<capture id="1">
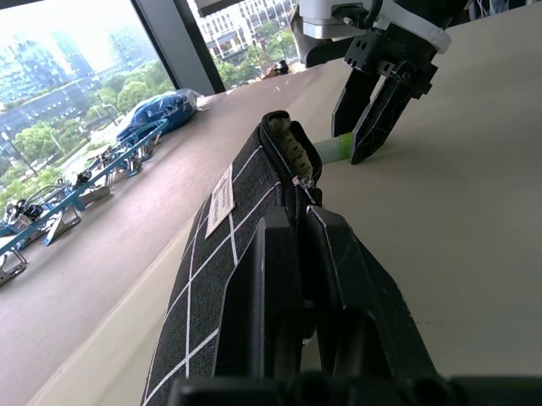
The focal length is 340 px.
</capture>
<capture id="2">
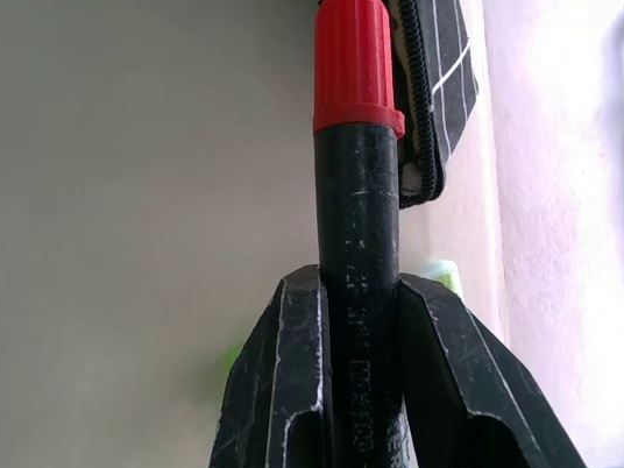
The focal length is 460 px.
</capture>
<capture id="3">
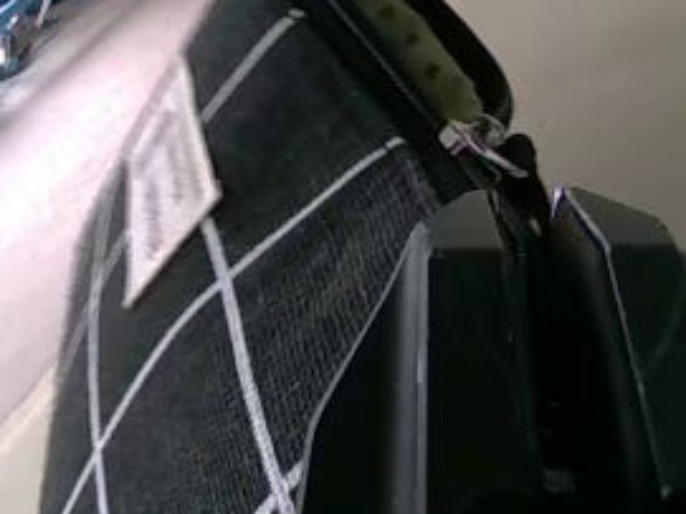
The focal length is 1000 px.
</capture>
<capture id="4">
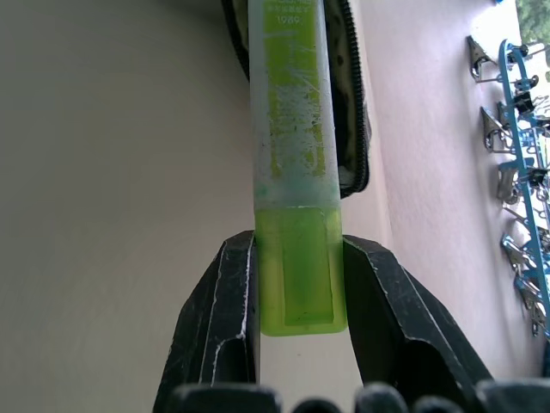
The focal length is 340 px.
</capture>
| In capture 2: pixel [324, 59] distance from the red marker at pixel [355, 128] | 17mm |
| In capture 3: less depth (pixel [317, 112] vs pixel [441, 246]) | Pixel [441, 246] |
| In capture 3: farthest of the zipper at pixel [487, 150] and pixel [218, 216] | Pixel [218, 216] |
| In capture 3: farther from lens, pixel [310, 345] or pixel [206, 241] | Pixel [206, 241] |
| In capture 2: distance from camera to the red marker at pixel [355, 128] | 87mm |
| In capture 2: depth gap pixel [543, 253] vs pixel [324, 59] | 136mm |
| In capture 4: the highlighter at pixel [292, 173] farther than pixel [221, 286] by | 23mm |
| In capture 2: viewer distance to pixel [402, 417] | 81mm |
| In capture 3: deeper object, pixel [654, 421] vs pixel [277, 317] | Pixel [277, 317] |
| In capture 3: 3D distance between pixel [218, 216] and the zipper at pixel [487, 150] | 44mm |
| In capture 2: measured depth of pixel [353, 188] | 86mm |
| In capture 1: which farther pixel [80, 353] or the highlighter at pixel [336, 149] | The highlighter at pixel [336, 149] |
